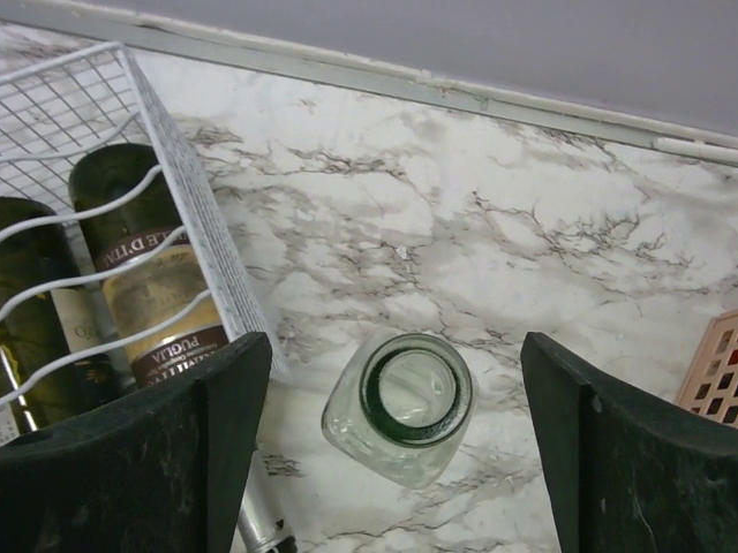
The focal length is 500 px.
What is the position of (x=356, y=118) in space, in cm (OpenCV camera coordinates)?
(-1.0, -14.1, 45.0)

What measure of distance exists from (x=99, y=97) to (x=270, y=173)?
0.17 meters

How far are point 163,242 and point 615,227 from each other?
1.166 ft

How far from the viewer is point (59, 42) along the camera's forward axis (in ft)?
1.56

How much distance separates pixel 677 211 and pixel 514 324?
18.7 cm

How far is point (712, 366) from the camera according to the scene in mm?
357

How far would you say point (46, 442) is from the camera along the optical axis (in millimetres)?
75

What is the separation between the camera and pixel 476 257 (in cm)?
41.0

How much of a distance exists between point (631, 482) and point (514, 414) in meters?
0.32

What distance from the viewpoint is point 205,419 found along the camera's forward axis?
106 mm

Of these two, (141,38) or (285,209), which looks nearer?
(285,209)

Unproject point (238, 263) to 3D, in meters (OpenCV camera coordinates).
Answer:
(-0.093, -0.009, 0.368)

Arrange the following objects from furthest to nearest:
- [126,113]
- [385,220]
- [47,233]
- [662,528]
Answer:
[126,113], [385,220], [47,233], [662,528]

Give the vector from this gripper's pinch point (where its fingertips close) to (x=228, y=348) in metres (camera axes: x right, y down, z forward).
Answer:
(-0.045, -0.001, -0.016)

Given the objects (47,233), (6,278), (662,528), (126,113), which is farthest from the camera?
(126,113)

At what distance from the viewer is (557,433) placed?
4.33 inches

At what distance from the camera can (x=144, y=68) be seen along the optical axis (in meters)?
0.47

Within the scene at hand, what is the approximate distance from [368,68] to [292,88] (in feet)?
0.24

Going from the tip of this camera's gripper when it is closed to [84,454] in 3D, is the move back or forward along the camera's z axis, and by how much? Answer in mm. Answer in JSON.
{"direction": "back", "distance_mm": 80}

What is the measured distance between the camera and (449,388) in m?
0.13

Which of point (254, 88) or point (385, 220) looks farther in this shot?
point (254, 88)

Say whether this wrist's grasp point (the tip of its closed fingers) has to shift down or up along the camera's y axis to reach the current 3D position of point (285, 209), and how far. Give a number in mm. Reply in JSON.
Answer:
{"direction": "up", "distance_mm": 76}

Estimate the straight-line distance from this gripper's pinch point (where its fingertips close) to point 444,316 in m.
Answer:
0.25

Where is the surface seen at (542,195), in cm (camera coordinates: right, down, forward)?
(15.2, -7.1, 42.7)

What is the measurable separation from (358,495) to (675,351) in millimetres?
276

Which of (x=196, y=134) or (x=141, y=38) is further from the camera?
(x=141, y=38)

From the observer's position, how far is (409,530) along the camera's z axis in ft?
1.15
